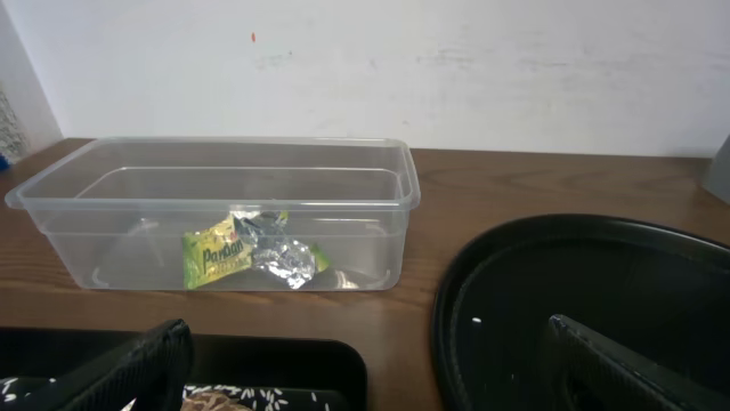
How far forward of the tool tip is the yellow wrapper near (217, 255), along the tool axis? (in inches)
7

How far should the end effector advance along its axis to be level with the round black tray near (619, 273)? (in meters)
0.22

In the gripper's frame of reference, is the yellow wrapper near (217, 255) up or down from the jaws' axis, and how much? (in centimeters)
down by 10

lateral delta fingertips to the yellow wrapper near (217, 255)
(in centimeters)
left by 12

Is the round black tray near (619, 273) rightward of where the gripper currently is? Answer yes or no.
Yes.

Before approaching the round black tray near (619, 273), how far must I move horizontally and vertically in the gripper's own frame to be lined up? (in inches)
right by 10, then down by 6

